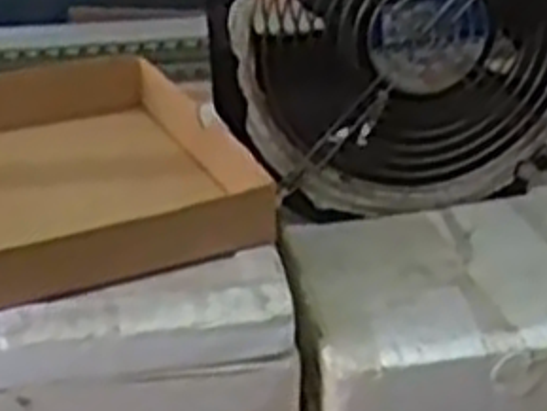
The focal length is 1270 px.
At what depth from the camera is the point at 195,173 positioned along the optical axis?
0.734 meters

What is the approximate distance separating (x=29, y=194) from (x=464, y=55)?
259 mm

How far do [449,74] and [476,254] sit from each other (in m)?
0.103

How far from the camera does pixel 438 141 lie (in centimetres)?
72.8

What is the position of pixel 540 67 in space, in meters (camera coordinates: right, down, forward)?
(0.153, -0.079, 0.723)

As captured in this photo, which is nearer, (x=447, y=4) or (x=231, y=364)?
(x=231, y=364)

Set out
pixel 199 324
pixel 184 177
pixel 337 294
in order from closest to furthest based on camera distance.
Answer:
pixel 199 324 → pixel 337 294 → pixel 184 177

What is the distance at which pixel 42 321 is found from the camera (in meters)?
0.608

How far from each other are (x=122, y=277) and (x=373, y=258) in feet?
0.473

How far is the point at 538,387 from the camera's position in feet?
2.101

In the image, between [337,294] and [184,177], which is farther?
[184,177]

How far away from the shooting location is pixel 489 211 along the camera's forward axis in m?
0.739

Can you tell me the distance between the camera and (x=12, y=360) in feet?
1.973

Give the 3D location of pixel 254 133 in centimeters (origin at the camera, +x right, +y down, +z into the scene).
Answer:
(-1.0, -4.0, 70.6)

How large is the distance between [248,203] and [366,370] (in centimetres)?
10.2

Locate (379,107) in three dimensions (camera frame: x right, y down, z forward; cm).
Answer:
(6.0, -5.5, 71.4)

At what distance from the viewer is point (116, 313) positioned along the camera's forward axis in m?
0.613

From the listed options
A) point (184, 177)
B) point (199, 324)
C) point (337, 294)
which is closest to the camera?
point (199, 324)

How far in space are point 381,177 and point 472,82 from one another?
7.5 cm

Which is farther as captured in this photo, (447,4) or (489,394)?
(447,4)

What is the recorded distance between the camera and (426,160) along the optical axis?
731mm

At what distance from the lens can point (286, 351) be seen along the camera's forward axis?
628mm

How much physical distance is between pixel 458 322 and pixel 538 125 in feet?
0.514
